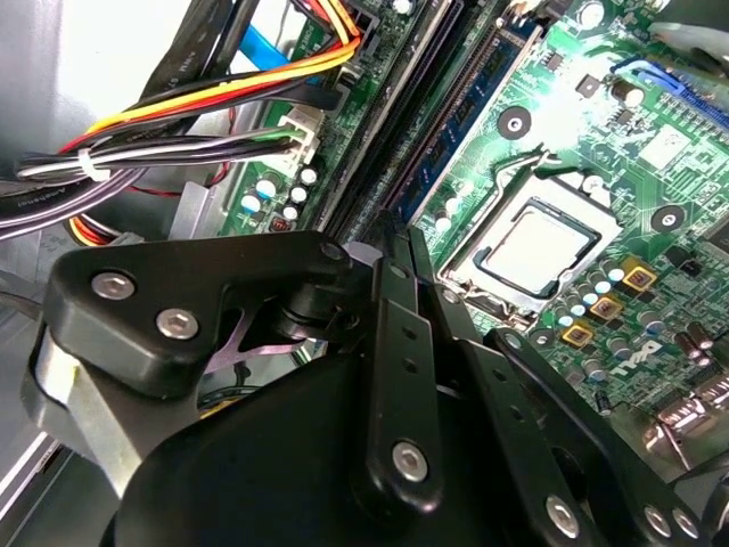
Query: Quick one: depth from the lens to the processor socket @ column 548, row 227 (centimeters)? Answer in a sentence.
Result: From where the picture was taken, the processor socket @ column 548, row 227 is about 17.8 cm away.
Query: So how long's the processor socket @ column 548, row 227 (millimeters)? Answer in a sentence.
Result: The maximum extent of the processor socket @ column 548, row 227 is roughly 70 mm.
